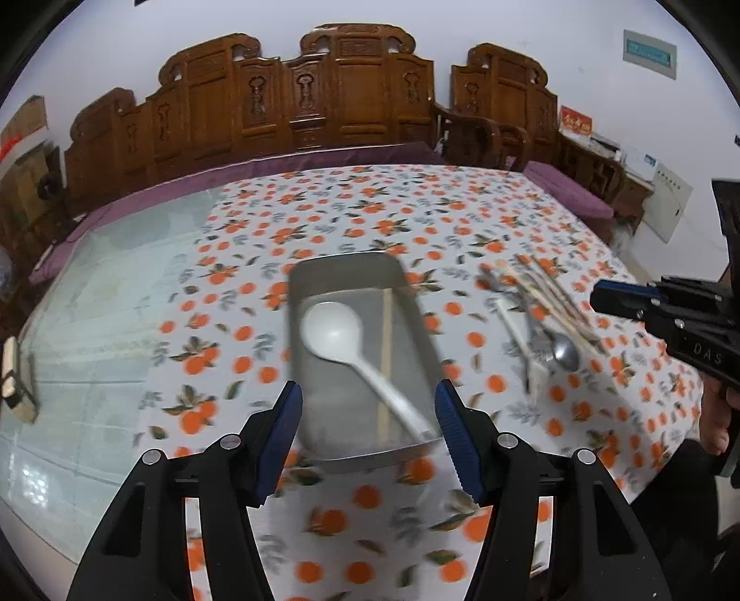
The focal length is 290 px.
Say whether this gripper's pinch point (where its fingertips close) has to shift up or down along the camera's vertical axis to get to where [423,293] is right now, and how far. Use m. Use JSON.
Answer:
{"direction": "up", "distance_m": 0.060}

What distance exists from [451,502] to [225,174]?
124.2cm

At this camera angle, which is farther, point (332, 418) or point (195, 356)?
point (195, 356)

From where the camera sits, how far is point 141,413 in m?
0.221

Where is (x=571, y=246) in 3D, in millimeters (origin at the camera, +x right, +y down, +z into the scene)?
(404, -136, 451)

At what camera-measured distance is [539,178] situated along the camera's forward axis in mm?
960

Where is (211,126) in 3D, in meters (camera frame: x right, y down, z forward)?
(-0.728, -0.864, 0.943)

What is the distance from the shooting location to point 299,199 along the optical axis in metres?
0.517

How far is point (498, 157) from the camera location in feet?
2.396

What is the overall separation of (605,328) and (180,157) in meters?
1.615

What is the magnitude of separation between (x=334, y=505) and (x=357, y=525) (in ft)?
0.081

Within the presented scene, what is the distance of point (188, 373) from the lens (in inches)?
10.25

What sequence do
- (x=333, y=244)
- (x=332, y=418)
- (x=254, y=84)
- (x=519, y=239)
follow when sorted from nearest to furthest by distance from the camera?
1. (x=332, y=418)
2. (x=333, y=244)
3. (x=519, y=239)
4. (x=254, y=84)

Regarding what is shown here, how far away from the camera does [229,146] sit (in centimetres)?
102.1

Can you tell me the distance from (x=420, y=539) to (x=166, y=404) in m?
0.274

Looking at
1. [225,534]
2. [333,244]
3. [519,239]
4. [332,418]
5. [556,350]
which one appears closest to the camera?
[225,534]

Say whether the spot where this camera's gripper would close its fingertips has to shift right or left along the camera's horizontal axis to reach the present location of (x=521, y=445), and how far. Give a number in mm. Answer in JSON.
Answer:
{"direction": "right", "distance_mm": 46}

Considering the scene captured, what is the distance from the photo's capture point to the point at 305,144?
109.3 centimetres

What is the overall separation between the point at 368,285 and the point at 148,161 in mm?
1446

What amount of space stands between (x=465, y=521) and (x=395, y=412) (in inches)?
4.66

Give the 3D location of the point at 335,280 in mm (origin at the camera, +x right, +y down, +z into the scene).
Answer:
(-39, -40, 327)

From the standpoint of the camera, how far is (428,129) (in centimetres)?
113.0

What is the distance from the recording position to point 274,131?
1.030 m

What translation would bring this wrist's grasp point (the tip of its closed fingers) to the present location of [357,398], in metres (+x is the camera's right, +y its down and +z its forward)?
(-0.011, 0.042, 0.121)

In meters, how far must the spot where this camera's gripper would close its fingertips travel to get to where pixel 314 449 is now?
0.126

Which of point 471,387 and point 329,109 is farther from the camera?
point 329,109

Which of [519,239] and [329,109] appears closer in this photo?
[519,239]
